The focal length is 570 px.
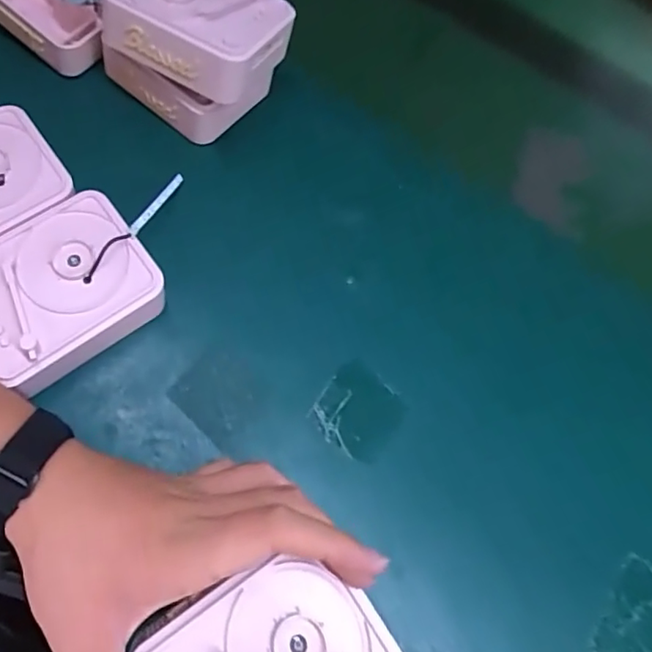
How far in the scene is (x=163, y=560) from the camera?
0.282 metres

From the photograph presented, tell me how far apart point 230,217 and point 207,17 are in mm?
149

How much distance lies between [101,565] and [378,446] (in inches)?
7.89

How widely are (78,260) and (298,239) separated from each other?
0.170 m

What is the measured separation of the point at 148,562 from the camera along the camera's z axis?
280mm

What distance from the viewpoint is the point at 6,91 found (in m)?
0.430

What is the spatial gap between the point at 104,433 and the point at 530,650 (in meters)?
0.286

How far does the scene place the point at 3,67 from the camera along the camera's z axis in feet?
1.382

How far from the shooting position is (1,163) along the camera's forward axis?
352mm

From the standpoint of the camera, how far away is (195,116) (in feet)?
1.360

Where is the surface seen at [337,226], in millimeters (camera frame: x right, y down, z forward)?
(6, -80, 451)

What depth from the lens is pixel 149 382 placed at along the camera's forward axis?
1.252 ft

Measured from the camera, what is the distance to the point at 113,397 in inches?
14.73

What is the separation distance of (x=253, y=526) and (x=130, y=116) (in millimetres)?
338

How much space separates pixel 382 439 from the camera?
42.0 centimetres

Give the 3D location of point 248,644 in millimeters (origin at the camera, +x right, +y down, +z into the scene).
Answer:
(-44, 160, 319)

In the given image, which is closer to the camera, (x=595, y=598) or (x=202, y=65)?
(x=202, y=65)

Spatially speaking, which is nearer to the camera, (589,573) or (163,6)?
(163,6)

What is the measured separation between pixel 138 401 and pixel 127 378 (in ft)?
0.058

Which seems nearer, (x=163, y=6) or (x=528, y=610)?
(x=163, y=6)

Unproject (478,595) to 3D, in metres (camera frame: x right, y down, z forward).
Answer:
(0.085, 0.161, 0.411)
